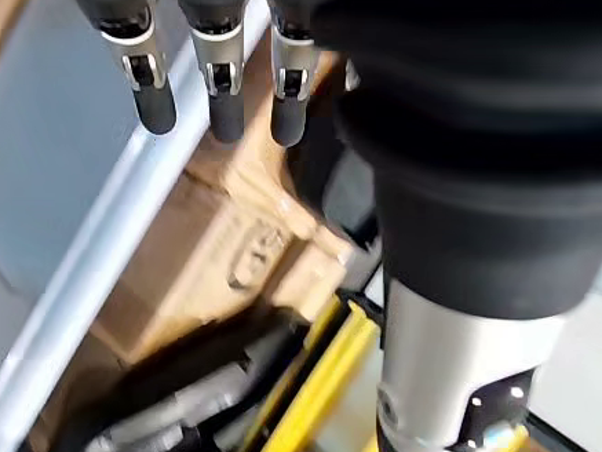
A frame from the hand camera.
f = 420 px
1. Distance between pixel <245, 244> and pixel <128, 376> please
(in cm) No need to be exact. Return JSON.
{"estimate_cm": 14}
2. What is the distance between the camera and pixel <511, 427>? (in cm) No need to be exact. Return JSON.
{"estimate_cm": 12}
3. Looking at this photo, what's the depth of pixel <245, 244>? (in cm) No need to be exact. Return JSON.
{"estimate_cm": 35}
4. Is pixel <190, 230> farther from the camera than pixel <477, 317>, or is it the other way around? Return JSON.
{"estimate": "pixel <190, 230>"}
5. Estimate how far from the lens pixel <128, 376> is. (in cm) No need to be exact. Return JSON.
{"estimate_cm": 32}
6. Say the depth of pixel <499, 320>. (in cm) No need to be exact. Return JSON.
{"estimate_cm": 8}
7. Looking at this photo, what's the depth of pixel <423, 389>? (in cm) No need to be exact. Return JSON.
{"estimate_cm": 11}
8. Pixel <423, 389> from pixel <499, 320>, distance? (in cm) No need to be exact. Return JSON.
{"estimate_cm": 3}
